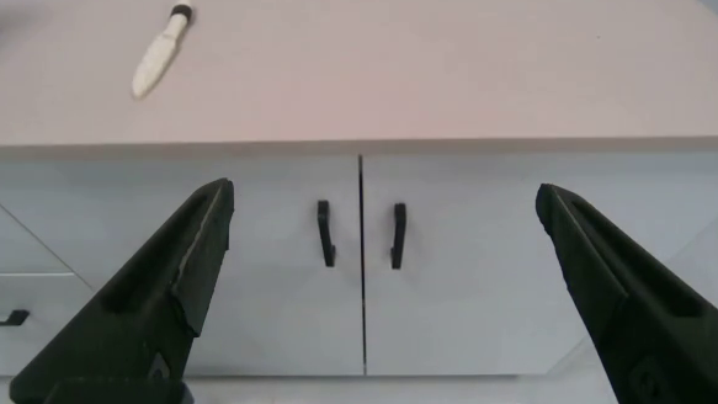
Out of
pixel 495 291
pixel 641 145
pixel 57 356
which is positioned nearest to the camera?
pixel 57 356

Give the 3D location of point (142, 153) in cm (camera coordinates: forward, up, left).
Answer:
(37.9, 4.6, 20.6)

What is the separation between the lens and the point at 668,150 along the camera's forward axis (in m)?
0.374

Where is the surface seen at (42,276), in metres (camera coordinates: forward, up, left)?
(0.586, -0.110, 0.468)

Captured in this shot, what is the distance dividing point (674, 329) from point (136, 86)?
46.9 centimetres

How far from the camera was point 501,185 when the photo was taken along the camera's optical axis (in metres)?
0.421

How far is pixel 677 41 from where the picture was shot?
0.473 m

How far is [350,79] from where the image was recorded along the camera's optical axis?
434mm

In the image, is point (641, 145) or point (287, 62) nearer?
point (641, 145)

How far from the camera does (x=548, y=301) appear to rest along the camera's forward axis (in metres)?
0.609

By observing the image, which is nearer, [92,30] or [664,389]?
[664,389]

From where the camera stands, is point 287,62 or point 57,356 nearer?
point 57,356

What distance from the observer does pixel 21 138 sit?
0.369m

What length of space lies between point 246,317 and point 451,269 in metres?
0.354

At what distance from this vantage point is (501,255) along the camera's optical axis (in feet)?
1.717

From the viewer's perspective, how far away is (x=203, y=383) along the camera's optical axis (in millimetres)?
968

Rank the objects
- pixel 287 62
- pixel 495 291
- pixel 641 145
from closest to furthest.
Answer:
pixel 641 145, pixel 287 62, pixel 495 291

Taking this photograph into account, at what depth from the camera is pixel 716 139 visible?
36.5 centimetres

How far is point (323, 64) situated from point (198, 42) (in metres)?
0.160

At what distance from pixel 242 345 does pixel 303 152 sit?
21.09 inches

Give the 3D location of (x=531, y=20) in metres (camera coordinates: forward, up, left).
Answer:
(0.517, 0.235, -0.223)

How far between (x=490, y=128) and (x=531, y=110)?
0.052 metres

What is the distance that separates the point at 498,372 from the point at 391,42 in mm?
712
